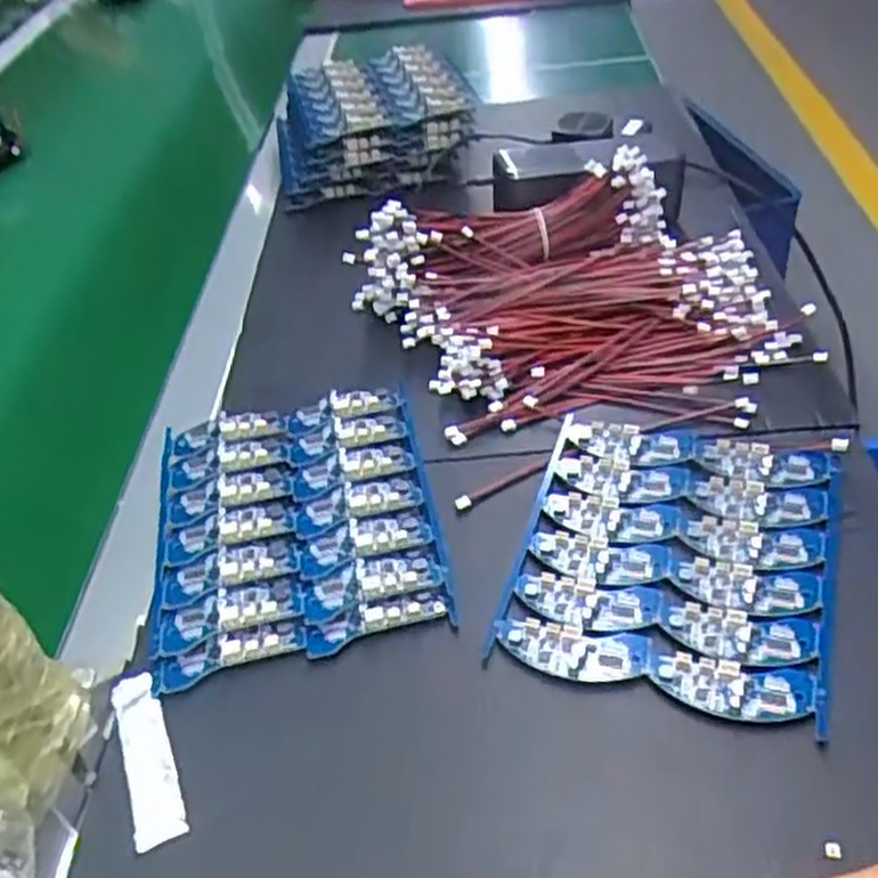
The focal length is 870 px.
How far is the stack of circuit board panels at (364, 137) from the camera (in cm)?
74.5
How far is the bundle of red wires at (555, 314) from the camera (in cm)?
53.0
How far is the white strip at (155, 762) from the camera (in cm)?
36.7
